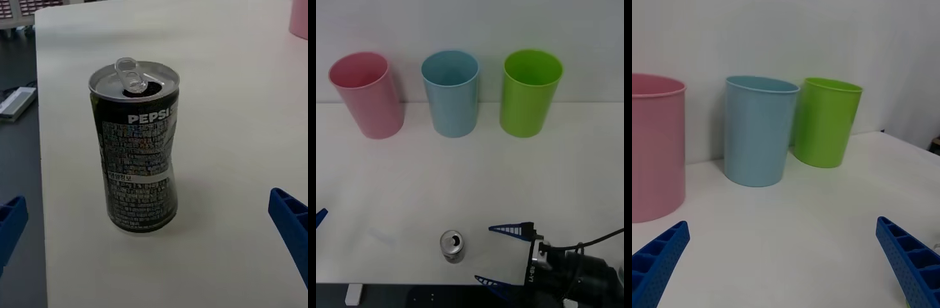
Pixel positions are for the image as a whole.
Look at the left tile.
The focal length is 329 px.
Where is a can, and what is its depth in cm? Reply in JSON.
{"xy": [134, 146], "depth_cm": 18.0}
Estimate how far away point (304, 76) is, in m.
0.420
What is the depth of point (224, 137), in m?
0.308
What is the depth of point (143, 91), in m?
0.184
